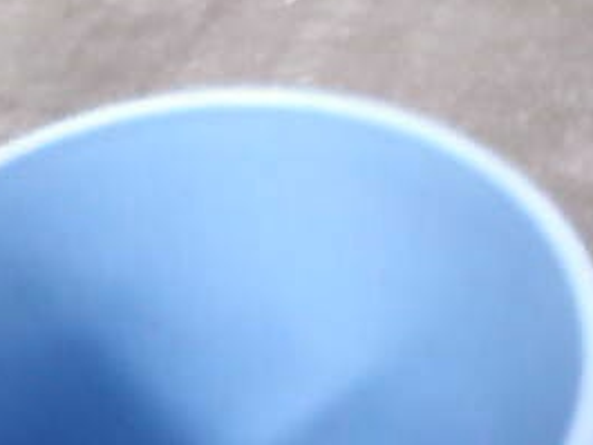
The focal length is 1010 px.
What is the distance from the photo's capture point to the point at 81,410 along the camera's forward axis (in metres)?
0.139

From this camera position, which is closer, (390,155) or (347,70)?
(390,155)

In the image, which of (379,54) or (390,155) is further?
(379,54)

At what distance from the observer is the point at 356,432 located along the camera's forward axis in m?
0.146

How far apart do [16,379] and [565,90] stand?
9.01 inches

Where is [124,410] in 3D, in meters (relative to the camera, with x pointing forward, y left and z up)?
(0.144, 0.025, -0.027)

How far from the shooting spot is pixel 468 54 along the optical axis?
0.339 m

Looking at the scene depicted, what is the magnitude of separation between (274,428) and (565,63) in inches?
8.36

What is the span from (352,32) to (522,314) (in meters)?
0.262

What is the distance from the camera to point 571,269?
0.332 feet

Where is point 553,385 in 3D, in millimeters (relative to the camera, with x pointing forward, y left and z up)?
(101, -25, -16)

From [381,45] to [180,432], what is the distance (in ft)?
0.738

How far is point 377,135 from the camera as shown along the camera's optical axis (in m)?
0.122

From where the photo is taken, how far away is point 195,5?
0.390 m

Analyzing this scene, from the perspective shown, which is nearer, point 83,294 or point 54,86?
point 83,294

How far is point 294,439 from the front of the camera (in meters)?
0.152

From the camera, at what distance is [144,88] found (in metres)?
0.345

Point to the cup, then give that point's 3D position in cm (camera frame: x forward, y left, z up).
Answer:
[193, 405], at (14.9, 1.5, -2.8)
